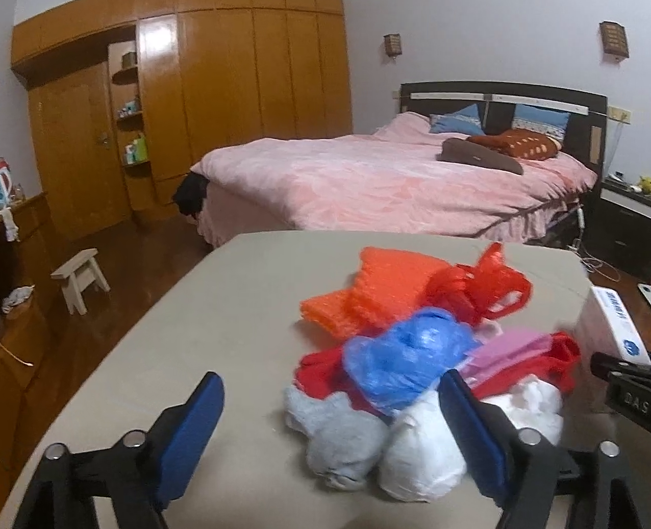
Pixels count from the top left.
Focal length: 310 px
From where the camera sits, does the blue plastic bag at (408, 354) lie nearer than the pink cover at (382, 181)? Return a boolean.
True
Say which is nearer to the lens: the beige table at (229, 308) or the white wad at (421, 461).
The white wad.
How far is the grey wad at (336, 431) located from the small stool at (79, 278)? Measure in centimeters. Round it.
roughly 176 cm
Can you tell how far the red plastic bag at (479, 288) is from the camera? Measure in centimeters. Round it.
20 cm, roughly.
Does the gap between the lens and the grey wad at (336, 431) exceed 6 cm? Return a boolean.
True
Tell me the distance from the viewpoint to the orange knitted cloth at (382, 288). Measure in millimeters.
Approximately 240 mm.
